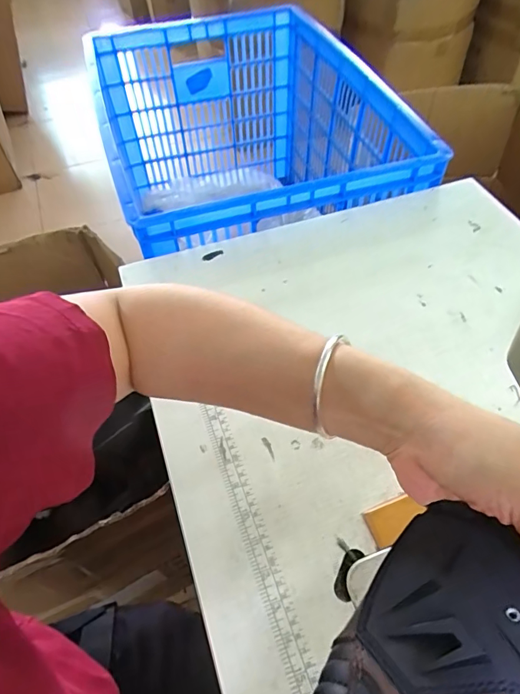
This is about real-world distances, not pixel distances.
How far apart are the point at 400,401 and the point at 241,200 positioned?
17.88 inches

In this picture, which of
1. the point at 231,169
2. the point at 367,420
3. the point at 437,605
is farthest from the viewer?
the point at 231,169

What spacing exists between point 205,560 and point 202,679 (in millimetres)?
158

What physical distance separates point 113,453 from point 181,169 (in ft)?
2.46

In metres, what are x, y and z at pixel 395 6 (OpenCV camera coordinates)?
(0.517, -1.289, 1.786)

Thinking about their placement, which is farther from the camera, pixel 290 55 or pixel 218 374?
pixel 290 55

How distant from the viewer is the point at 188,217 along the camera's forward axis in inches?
24.09

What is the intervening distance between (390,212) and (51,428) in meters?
0.54

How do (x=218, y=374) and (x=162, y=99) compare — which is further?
(x=162, y=99)

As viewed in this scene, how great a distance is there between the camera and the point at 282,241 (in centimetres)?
62.2

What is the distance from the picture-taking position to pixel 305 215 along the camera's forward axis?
0.66m

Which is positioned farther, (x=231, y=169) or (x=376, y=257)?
(x=231, y=169)

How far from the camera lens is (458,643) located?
0.578 feet

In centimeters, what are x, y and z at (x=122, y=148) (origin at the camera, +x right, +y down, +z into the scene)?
(-33.0, -47.4, 110.8)

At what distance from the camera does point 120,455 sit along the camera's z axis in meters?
1.08

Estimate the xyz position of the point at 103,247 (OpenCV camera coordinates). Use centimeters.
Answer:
(-33.1, -20.8, 96.7)

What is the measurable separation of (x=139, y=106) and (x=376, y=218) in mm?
718

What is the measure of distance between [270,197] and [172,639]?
547 mm

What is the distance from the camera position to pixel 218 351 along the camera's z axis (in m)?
0.29

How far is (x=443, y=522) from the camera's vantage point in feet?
0.75

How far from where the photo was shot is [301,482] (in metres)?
0.41

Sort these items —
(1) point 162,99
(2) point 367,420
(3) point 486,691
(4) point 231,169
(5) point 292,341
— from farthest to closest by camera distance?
(4) point 231,169 > (1) point 162,99 > (5) point 292,341 > (2) point 367,420 > (3) point 486,691

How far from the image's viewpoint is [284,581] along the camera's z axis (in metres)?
0.36
